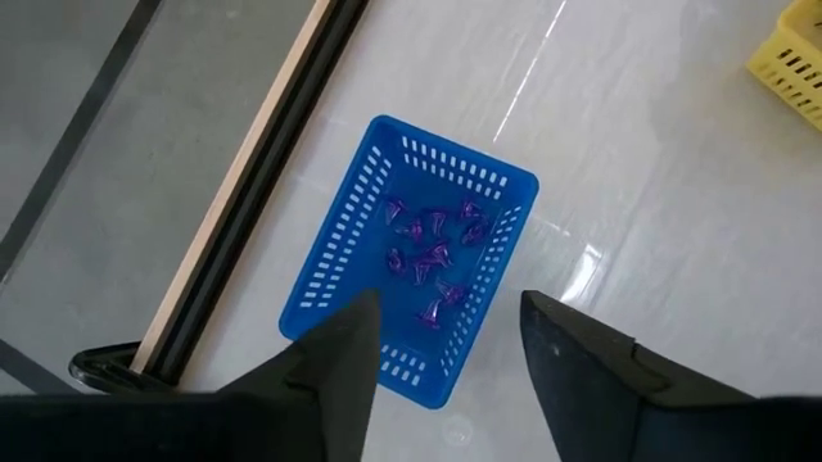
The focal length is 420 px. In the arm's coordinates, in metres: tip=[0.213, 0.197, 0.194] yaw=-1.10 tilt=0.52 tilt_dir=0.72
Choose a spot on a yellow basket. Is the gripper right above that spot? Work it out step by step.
Yellow basket: at (786, 62)
Going straight down, the gripper lands at: (467, 303)
Error right in the image ≈ 0.205 m
Error up in the image ≈ 0.150 m
Image right, in the arm's axes = (cos(yaw), sin(yaw)) = (cos(-1.10), sin(-1.10)) = (0.454, -0.891)
Image up, in the arm's axes = (-sin(yaw), cos(yaw)) = (0.891, 0.454)
Move = error right · image right + error up · image up = 0.205 · (0.454, -0.891) + 0.150 · (0.891, 0.454) = (0.227, -0.115) m
New position = tip + move = (0.213, 0.197) + (0.227, -0.115) = (0.440, 0.082) m
Distance to move = √(0.227² + (-0.115)²) = 0.254 m
Lined up (within 0.02 m)? 0.254 ≥ 0.02, so no
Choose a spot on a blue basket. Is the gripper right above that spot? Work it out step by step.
Blue basket: at (415, 167)
Going straight down, the gripper lands at: (467, 303)
Error right in the image ≈ -0.036 m
Error up in the image ≈ 0.099 m
Image right, in the arm's axes = (cos(yaw), sin(yaw)) = (cos(-1.10), sin(-1.10)) = (0.454, -0.891)
Image up, in the arm's axes = (-sin(yaw), cos(yaw)) = (0.891, 0.454)
Move = error right · image right + error up · image up = -0.036 · (0.454, -0.891) + 0.099 · (0.891, 0.454) = (0.072, 0.077) m
New position = tip + move = (0.213, 0.197) + (0.072, 0.077) = (0.285, 0.274) m
Distance to move = √(0.072² + 0.077²) = 0.105 m
Lined up (within 0.02 m)? 0.105 ≥ 0.02, so no
